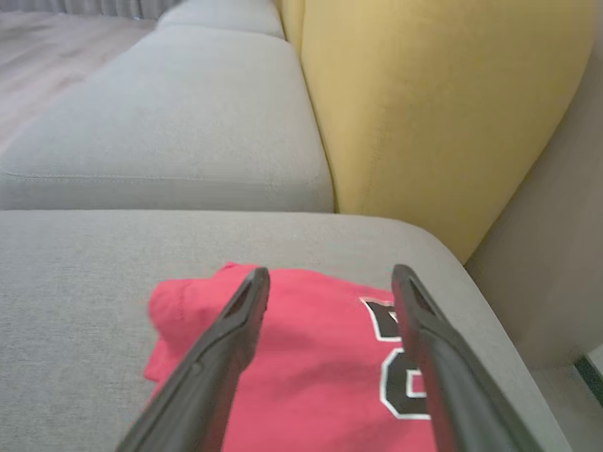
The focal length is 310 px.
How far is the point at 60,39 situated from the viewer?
2.248m

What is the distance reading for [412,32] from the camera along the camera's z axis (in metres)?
0.399

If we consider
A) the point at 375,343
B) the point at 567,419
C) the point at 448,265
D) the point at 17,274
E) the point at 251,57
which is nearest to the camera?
the point at 375,343

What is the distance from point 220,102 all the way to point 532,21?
21.81 inches

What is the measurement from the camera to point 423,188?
1.651ft

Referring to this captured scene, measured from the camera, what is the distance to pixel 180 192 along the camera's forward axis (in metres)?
0.507

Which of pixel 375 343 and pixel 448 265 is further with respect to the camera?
pixel 448 265

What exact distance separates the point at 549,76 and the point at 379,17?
245mm

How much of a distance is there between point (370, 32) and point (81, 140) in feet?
1.584

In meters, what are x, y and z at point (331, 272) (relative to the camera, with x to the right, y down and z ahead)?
(0.033, 0.049, 0.325)

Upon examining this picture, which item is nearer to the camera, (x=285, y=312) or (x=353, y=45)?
(x=285, y=312)

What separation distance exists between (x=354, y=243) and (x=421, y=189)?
0.204 metres

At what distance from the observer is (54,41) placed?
7.178 ft

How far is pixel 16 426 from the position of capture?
0.189 metres

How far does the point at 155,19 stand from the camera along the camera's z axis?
9.813 ft

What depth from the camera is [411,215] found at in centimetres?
53.4

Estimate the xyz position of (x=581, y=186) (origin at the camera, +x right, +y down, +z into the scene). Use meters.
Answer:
(0.423, -0.062, 0.433)

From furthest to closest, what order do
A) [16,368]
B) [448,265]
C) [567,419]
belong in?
[567,419] > [448,265] > [16,368]

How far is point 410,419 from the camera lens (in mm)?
181

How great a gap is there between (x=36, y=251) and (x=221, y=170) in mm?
274

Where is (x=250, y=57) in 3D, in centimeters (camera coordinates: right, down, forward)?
(-15.2, -50.7, 98.7)

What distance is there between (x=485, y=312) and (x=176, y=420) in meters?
0.365

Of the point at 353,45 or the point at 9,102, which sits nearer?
the point at 353,45
